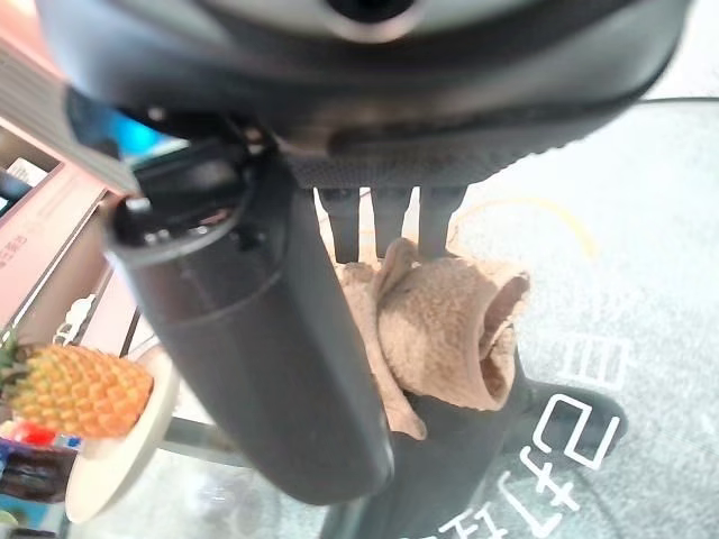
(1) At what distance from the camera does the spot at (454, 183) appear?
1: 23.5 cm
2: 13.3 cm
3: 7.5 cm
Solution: 3: 7.5 cm
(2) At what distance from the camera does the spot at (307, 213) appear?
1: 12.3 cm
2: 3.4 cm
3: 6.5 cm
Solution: 3: 6.5 cm
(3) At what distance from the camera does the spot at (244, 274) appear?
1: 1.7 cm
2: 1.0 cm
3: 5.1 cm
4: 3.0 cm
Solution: 3: 5.1 cm
